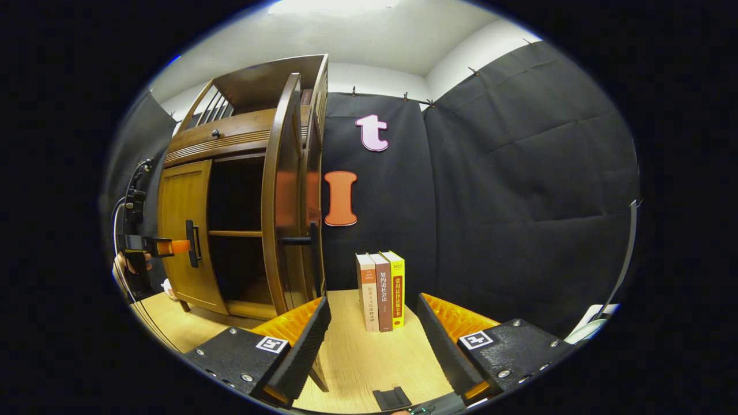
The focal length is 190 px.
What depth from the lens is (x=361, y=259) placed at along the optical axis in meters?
0.57

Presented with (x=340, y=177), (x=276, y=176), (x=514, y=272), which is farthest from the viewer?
(x=340, y=177)

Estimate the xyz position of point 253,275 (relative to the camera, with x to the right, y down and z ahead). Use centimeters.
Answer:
(-62.4, 38.5, 79.1)

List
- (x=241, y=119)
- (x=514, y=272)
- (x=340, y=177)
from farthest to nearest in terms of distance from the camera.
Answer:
(x=340, y=177) → (x=514, y=272) → (x=241, y=119)

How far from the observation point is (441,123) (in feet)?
3.56

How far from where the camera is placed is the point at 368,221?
1035 mm

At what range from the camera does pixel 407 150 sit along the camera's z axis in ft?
3.63

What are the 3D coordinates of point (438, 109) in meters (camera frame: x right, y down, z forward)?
(0.507, -0.868, 1.108)

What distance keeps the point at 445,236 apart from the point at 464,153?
1.886 feet

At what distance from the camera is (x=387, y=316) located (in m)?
0.49

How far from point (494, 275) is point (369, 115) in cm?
130.5

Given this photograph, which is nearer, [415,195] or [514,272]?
[514,272]

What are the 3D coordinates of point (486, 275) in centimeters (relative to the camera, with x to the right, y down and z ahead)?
(57.7, 35.8, 73.8)

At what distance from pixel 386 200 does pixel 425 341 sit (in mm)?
836

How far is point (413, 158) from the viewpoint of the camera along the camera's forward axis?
1107 mm

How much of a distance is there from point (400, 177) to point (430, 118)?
2.070 ft

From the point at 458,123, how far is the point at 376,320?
4.040 ft

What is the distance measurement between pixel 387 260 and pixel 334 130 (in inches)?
36.43

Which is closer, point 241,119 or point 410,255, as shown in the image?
point 241,119

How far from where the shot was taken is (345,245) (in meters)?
1.01

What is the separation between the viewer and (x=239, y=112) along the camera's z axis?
0.75 meters

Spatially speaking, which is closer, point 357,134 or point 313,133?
point 313,133

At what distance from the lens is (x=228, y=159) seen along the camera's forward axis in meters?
0.38
